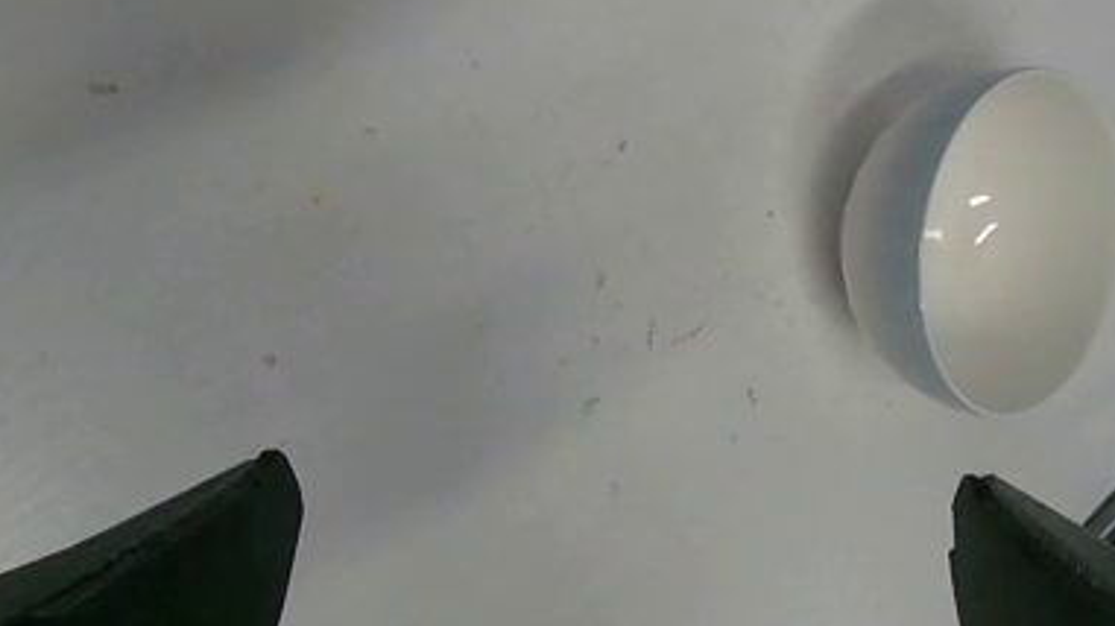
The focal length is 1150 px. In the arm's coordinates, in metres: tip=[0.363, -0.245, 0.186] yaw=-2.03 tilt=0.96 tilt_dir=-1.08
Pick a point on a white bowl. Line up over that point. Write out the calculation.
White bowl: pixel (984, 206)
Where the gripper would land: (205, 346)
Offset right in the image ≈ 0.278 m
Offset up in the image ≈ 0.033 m
Image right, in the arm's axes = (cos(yaw), sin(yaw)) = (cos(-2.03), sin(-2.03)) = (-0.443, -0.896)
Image up, in the arm's axes = (-sin(yaw), cos(yaw)) = (0.896, -0.443)
Move = offset right × image right + offset up × image up = 0.278 × (-0.443, -0.896) + 0.033 × (0.896, -0.443) = (-0.094, -0.264) m
Target = tip + move = (0.363, -0.245) + (-0.094, -0.264) = (0.269, -0.509) m
Distance to move = √((-0.094)² + (-0.264)²) = 0.280 m
Lined up before the move (within 0.02 m)? 0.280 ≥ 0.02, so no
